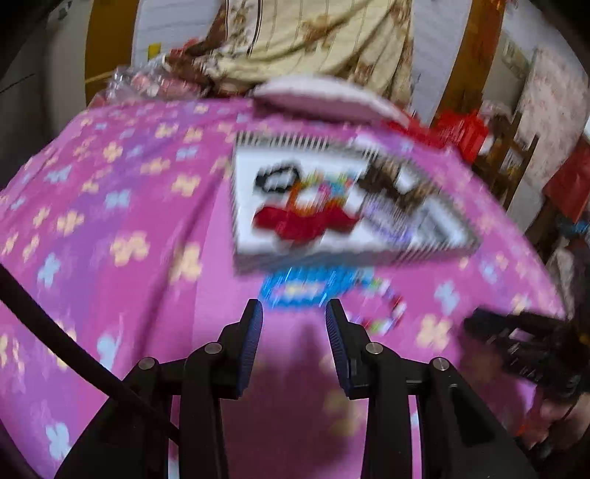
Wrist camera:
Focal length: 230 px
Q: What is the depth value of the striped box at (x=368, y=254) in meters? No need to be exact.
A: 0.18m
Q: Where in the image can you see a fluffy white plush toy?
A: I can't spot any fluffy white plush toy.
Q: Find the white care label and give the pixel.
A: I don't see any white care label in this image.
